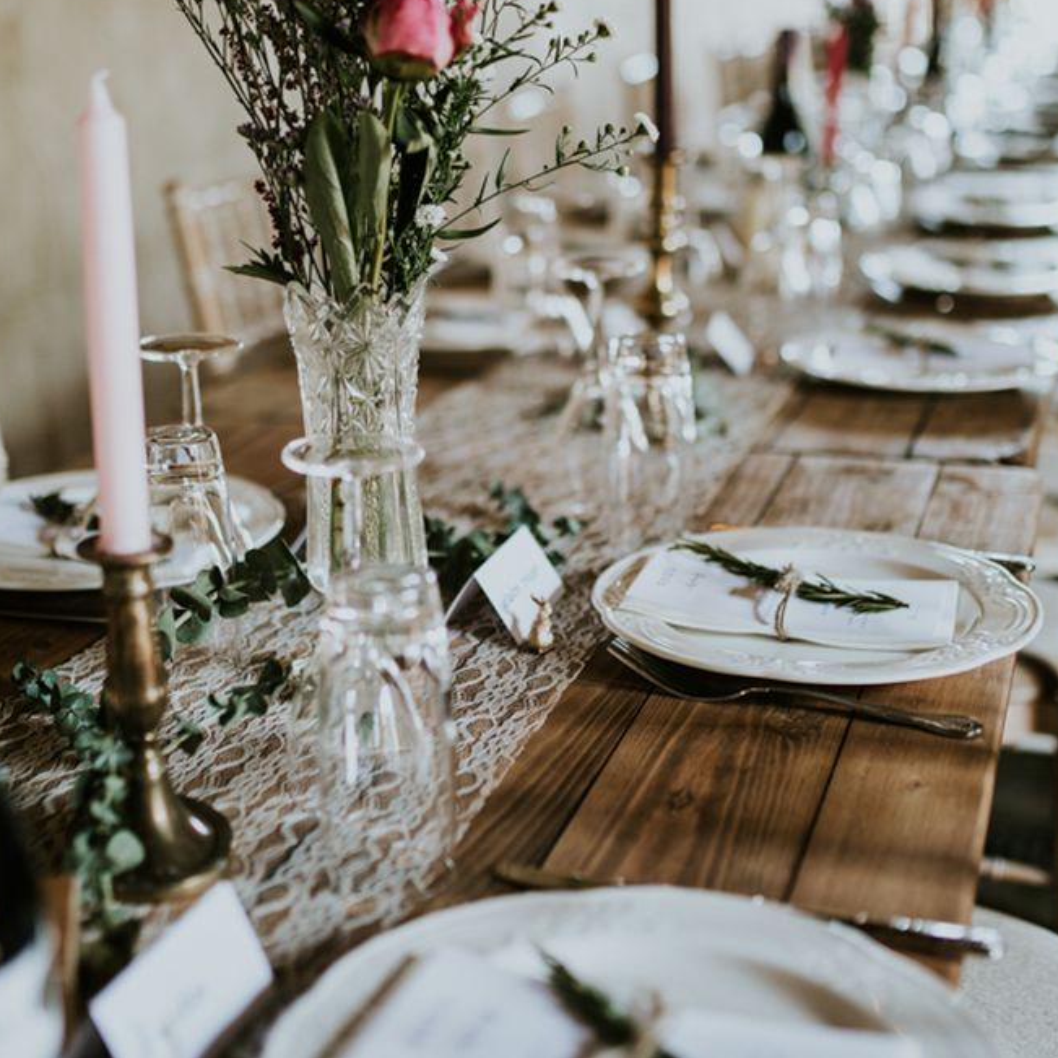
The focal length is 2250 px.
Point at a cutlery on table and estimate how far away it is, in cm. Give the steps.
Position in the image: (862, 920)
Opposite edges: (491, 871), (998, 945)
Size in pixels = sqrt((998 - 491)**2 + (945 - 871)**2) = 512 px
Physical size ~ 23.0 cm
Distance from the camera = focal length * physical size / size in pixels = 2250 * 23.0 / 512 = 101.1 cm
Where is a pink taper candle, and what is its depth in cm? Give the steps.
Position in the image: (112, 324)
Opposite edges: (99, 73), (125, 551)
Size in pixels = sqrt((125 - 99)**2 + (551 - 73)**2) = 479 px
Physical size ~ 20.7 cm
Distance from the camera = focal length * physical size / size in pixels = 2250 * 20.7 / 479 = 97.2 cm
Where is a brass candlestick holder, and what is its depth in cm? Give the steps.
Position in the image: (138, 719)
Opposite edges: (93, 537), (177, 897)
Size in pixels = sqrt((177 - 93)**2 + (897 - 537)**2) = 370 px
Physical size ~ 17.2 cm
Distance from the camera = focal length * physical size / size in pixels = 2250 * 17.2 / 370 = 104.6 cm
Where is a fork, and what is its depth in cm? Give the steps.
Position in the image: (792, 698)
Opposite edges: (607, 649), (984, 730)
Size in pixels = sqrt((984 - 607)**2 + (730 - 649)**2) = 386 px
Physical size ~ 21.0 cm
Distance from the camera = focal length * physical size / size in pixels = 2250 * 21.0 / 386 = 122.4 cm
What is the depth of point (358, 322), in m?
1.312
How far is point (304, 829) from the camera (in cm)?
111.3
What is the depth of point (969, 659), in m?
1.243
